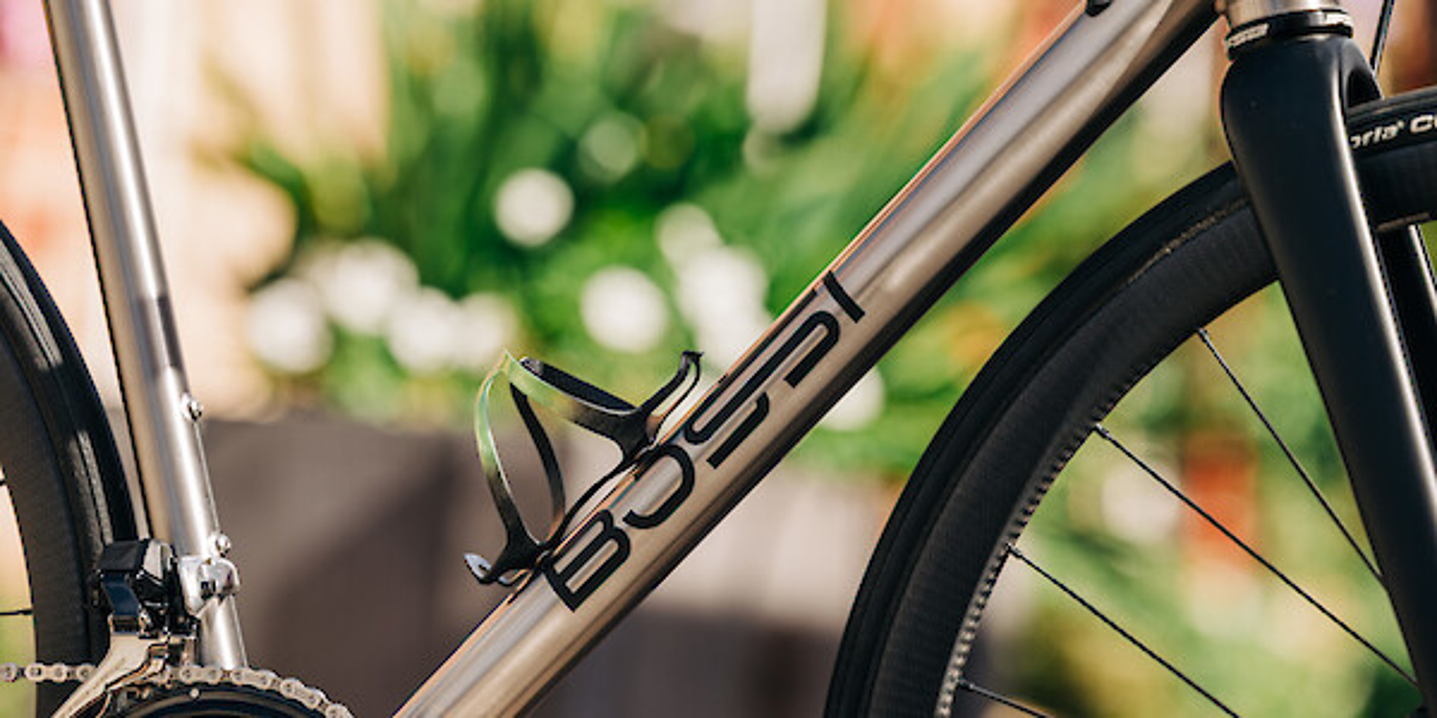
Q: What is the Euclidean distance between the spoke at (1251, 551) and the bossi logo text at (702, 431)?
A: 28.6cm
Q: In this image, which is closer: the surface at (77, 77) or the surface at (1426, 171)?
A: the surface at (1426, 171)
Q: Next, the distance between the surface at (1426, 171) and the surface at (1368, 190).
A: 2.5cm
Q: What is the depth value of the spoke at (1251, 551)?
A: 96.9cm
